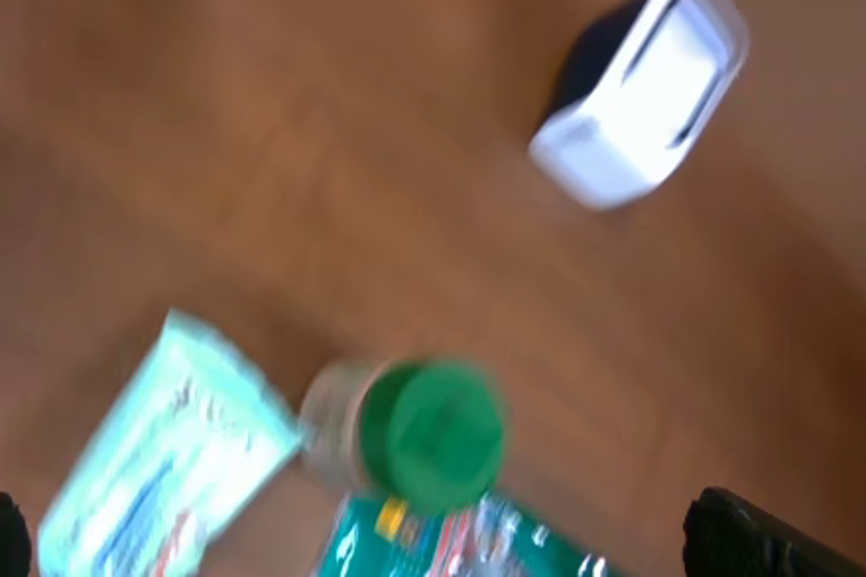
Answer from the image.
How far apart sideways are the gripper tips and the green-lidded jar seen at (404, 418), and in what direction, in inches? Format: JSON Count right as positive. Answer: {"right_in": 0.7}
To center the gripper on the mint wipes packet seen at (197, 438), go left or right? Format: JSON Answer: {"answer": "left"}
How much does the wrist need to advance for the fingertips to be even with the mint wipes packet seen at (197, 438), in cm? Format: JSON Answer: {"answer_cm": 14.4}
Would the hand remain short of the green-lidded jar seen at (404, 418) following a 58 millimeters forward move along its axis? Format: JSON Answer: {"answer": true}
